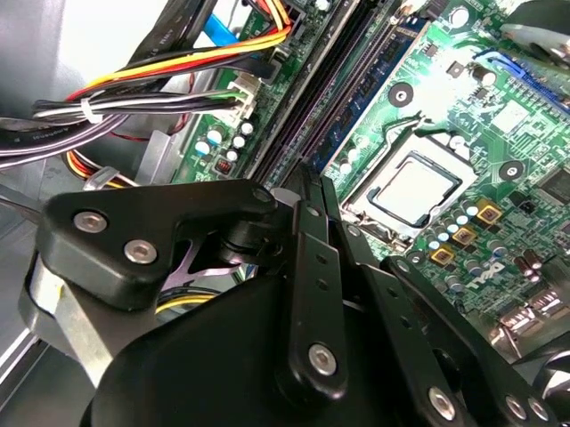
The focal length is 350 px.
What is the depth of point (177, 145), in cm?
20.5
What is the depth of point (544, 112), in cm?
16.9
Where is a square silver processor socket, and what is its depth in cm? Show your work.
Pixel: (419, 180)
Endpoints: (379, 225), (448, 145)
Apparent size = sqrt((448 - 379)^2 + (225 - 145)^2) = 106 px
Physical size ≈ 5.8 cm
Depth = focal length * physical size / apparent size = 350 * 5.8 / 106 = 19.2 cm
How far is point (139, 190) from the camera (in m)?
0.091
